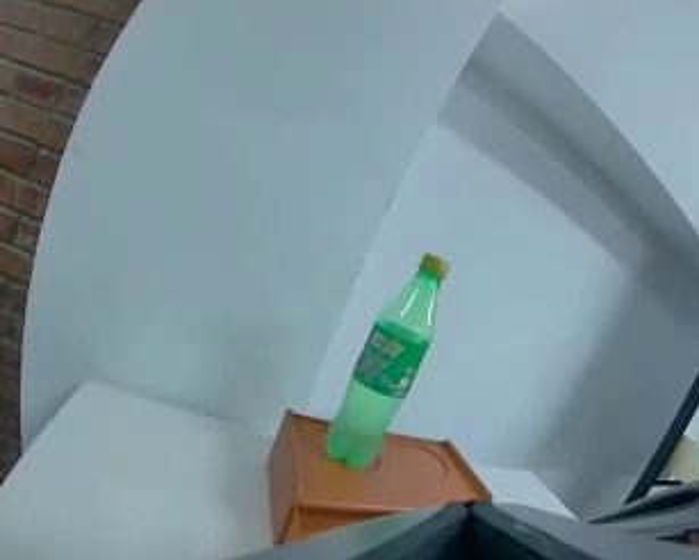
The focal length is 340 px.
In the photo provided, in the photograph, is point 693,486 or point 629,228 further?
point 629,228

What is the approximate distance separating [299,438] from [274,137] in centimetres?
34.3

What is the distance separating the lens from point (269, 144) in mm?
420

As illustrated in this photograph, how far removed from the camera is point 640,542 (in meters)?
0.043

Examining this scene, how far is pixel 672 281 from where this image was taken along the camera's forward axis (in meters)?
0.780

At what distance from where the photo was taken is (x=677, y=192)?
1.818ft

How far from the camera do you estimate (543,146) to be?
2.140 ft

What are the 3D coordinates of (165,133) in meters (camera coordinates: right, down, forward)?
(-0.221, -0.173, 0.403)

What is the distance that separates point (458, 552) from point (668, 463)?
3.006 ft

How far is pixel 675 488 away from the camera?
0.136 metres

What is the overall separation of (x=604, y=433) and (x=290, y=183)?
1178 mm

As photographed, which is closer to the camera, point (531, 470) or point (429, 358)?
point (429, 358)

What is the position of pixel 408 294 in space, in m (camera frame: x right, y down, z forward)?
(0.056, 0.014, 0.332)

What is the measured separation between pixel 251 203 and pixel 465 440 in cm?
71.6

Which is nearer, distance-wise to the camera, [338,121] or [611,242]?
[338,121]

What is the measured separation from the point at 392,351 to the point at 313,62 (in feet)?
1.168

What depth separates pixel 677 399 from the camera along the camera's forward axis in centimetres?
90.0

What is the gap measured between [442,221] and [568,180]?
12.92 inches

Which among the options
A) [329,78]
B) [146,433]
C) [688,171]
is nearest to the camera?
[146,433]

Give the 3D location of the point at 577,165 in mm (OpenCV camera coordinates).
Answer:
(499, -289, 669)

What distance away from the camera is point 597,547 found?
0.046m

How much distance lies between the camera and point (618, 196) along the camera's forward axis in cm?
70.0

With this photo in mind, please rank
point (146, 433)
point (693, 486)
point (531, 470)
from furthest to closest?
point (531, 470) → point (146, 433) → point (693, 486)
